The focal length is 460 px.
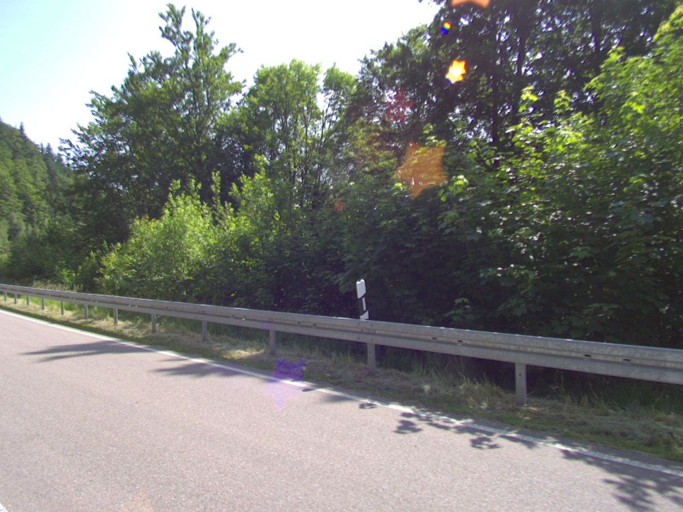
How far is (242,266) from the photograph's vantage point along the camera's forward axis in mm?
13878

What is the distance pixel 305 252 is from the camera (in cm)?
1340

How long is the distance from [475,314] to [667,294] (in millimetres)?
2288

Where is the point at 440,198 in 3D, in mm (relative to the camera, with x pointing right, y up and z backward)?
(1896, 1083, -9122)

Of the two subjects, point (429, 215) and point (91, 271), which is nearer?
point (429, 215)

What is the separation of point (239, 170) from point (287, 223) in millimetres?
20289

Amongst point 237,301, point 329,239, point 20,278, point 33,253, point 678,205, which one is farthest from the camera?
point 33,253

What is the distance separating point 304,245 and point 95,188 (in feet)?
108

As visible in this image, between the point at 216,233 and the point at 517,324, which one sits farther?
the point at 216,233

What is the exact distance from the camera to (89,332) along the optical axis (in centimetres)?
1064

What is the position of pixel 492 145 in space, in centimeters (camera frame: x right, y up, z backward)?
(248, 177, -791)

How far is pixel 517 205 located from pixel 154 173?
3015 cm

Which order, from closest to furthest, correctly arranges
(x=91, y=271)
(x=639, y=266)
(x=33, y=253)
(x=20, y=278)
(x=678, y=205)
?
(x=639, y=266)
(x=678, y=205)
(x=91, y=271)
(x=20, y=278)
(x=33, y=253)

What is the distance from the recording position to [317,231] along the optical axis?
1370 centimetres

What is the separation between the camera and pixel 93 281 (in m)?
22.8

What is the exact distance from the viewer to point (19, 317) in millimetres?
13891

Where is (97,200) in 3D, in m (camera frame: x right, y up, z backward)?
(-25.40, 5.60, -45.99)

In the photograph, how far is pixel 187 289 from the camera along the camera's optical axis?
1601 cm

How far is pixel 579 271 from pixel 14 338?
10850 mm

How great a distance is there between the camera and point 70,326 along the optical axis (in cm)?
1164

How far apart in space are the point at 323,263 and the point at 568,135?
6131mm

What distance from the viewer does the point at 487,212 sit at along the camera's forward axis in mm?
8189

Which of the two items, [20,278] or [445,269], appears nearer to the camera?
[445,269]
